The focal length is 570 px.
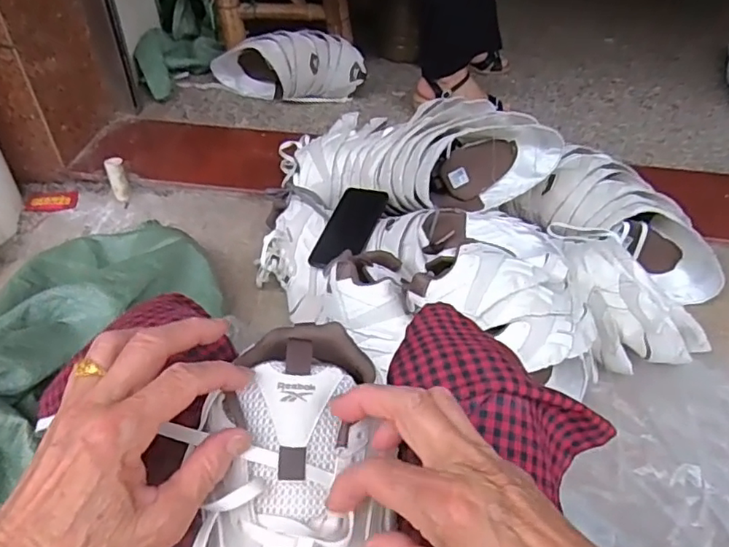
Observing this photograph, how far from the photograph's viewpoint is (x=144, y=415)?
0.894 feet

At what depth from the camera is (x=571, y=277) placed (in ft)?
2.670

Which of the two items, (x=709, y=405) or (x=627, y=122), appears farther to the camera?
(x=627, y=122)

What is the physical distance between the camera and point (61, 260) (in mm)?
830

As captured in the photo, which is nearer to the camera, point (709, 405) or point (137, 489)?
point (137, 489)

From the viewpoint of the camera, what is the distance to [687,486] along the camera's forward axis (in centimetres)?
73.5

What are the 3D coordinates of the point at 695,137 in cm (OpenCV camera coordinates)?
(69.8, -28.7, 120.7)

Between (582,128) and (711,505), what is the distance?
0.785 meters

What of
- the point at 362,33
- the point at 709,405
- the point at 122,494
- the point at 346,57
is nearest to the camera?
the point at 122,494

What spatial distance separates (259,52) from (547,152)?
0.668m

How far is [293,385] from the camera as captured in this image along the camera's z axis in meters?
0.342

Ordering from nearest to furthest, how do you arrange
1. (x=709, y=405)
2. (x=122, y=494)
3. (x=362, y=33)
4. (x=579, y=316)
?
(x=122, y=494) → (x=579, y=316) → (x=709, y=405) → (x=362, y=33)

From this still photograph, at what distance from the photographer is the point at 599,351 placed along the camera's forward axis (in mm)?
798

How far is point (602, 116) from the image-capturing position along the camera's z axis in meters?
1.266

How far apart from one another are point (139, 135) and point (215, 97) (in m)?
0.209

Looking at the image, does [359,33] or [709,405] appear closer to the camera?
[709,405]

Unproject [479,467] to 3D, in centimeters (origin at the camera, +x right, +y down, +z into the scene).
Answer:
(5.2, 8.8, 25.9)

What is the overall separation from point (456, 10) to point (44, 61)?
785 millimetres

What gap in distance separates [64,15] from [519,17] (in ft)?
3.679

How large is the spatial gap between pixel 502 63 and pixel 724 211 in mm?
617

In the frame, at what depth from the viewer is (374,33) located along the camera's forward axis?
4.689 ft

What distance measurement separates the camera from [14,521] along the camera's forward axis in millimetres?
256

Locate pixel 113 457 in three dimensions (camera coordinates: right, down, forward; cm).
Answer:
(-11.4, 8.3, 25.9)
